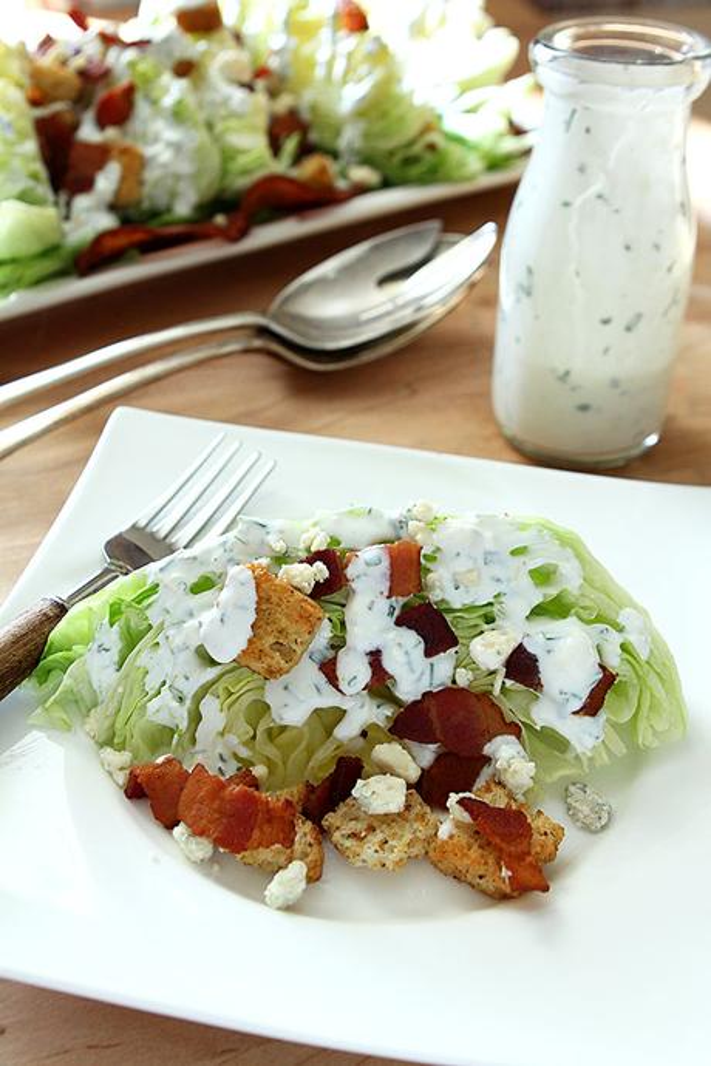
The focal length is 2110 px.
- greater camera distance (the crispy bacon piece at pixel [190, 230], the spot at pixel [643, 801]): crispy bacon piece at pixel [190, 230]
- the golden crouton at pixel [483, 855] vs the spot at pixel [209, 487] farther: spot at pixel [209, 487]
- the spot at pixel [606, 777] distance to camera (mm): 583
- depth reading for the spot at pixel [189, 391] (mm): 822
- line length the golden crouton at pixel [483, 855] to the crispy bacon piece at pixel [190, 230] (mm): 390
